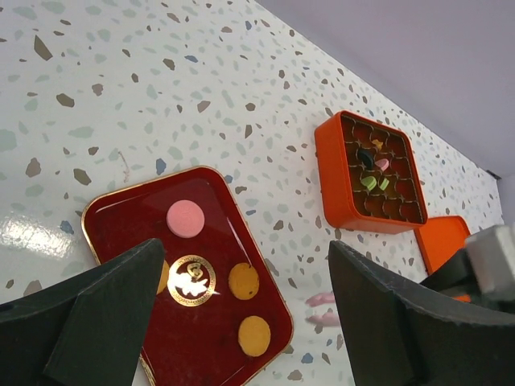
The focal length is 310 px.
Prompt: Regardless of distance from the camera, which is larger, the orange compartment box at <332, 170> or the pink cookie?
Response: The orange compartment box

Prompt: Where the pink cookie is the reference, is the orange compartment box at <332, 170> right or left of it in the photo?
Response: Right

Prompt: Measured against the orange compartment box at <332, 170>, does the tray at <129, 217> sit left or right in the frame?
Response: Left

